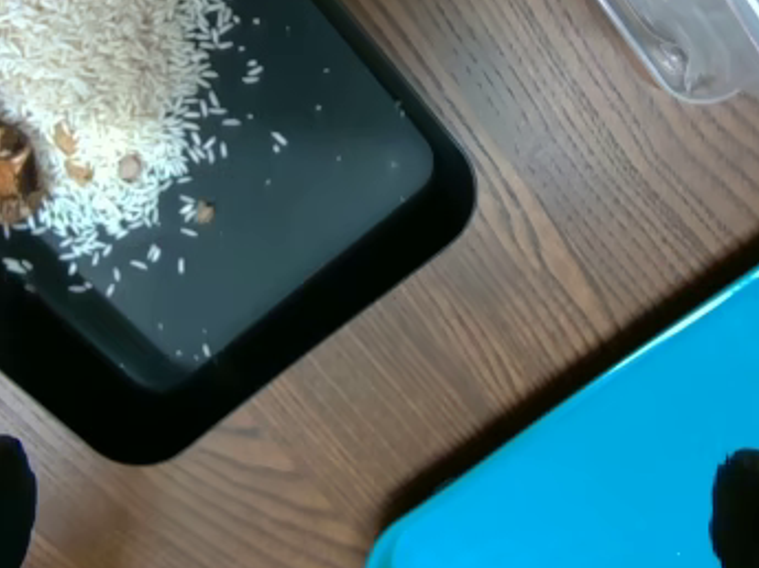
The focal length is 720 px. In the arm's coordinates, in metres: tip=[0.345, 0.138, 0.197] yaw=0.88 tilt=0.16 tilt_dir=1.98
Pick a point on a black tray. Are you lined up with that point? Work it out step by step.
Black tray: pixel (342, 210)
Going straight down, the gripper lands at: (340, 153)
Error right in the picture ~ 0.001 m
Error up in the picture ~ -0.024 m
Picture right, in the arm's axes = (cos(yaw), sin(yaw)) = (cos(0.88), sin(0.88)) = (0.637, 0.771)
Picture up, in the arm's axes = (-sin(yaw), cos(yaw)) = (-0.771, 0.637)
Move = error right * picture right + error up * picture up = 0.001 * (0.637, 0.771) + (-0.024) * (-0.771, 0.637) = (0.019, -0.015) m
Target = tip + move = (0.345, 0.138) + (0.019, -0.015) = (0.364, 0.123) m
Distance to move = sqrt(0.019**2 + (-0.015)**2) = 0.024 m
Lined up (within 0.02 m)? 0.024 >= 0.02, so no
